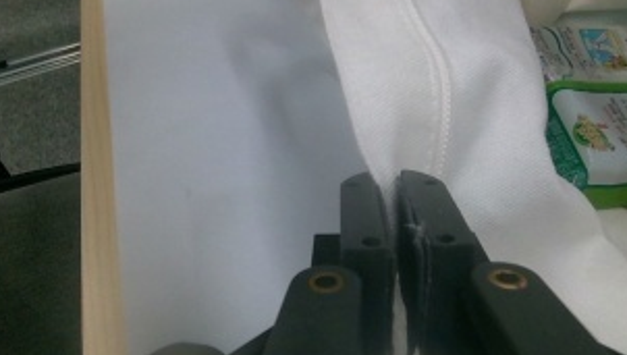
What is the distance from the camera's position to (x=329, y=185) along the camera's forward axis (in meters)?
0.22

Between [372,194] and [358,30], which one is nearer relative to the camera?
[372,194]

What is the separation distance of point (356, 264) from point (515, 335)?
29mm

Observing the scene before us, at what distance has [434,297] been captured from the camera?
7.6 cm

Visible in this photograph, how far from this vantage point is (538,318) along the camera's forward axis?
0.06m

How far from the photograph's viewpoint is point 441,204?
0.09 metres

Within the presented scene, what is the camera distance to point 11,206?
1.158ft

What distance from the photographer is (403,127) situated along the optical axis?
12.0cm

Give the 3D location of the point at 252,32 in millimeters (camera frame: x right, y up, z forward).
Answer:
(-39, 94, 298)

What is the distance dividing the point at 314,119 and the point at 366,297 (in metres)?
0.18

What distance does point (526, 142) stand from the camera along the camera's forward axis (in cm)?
12.3

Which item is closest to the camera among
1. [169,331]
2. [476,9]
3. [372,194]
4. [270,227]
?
[372,194]

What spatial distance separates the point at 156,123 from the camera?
262 millimetres

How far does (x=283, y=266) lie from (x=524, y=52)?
0.426ft

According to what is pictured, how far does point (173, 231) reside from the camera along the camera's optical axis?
22.1 centimetres

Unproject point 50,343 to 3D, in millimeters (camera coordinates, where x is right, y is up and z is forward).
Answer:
(-178, -113, 319)

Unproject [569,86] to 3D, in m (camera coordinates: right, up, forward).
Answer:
(0.117, 0.042, 0.196)

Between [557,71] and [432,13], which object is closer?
[432,13]

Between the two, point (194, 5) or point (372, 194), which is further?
point (194, 5)

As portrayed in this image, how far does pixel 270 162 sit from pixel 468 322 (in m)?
0.17

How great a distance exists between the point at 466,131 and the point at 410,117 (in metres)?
0.02

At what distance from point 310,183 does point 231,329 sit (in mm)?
77

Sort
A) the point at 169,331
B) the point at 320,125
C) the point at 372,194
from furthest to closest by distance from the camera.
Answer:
1. the point at 320,125
2. the point at 169,331
3. the point at 372,194
